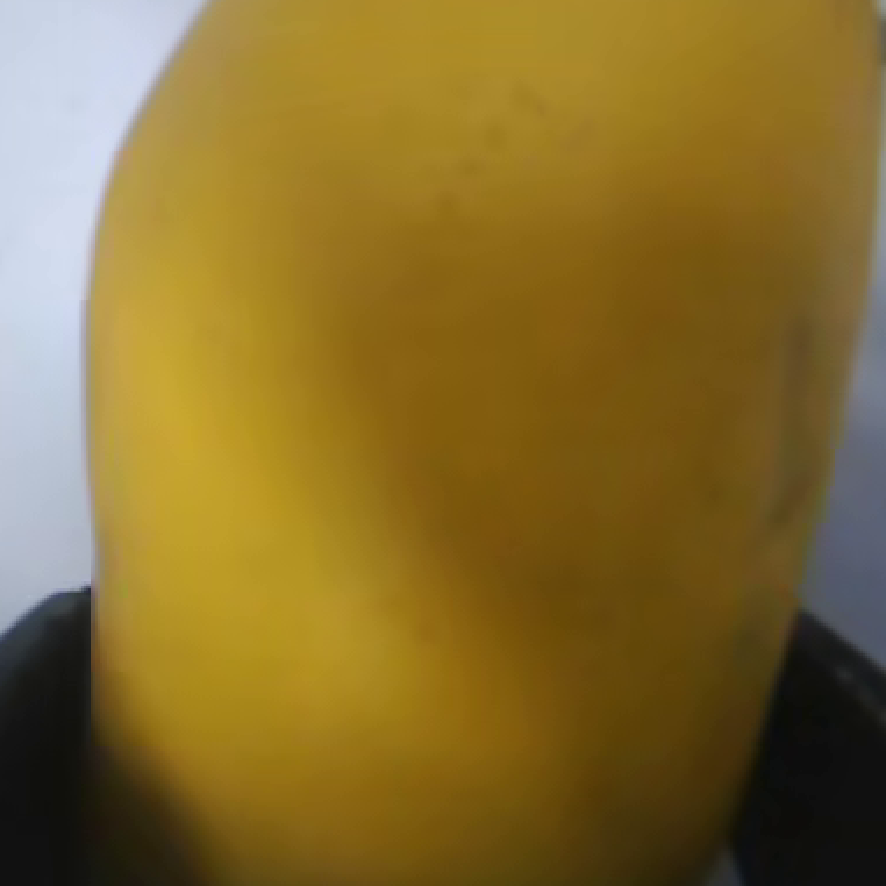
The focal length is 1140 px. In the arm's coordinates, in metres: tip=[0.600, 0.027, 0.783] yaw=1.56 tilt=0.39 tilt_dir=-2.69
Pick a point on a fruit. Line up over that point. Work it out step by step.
Fruit: at (436, 787)
Going straight down, the gripper lands at: (414, 707)
Offset right in the image ≈ 0.009 m
Offset up in the image ≈ 0.009 m (measured in the arm's xy plane; from this camera angle, the point appears below the landing spot)
Image right, in the arm's axes = (cos(yaw), sin(yaw)) = (cos(1.56), sin(1.56)) = (0.011, 1.000)
Image up, in the arm's axes = (-sin(yaw), cos(yaw)) = (-1.000, 0.011)
Move = offset right × image right + offset up × image up = 0.009 × (0.011, 1.000) + 0.009 × (-1.000, 0.011) = (-0.009, 0.009) m
New position = tip + move = (0.600, 0.027) + (-0.009, 0.009) = (0.591, 0.036) m
Length of the move = √((-0.009)² + 0.009²) = 0.013 m
Lined up to begin with (within 0.02 m)? 0.013 < 0.02, so yes
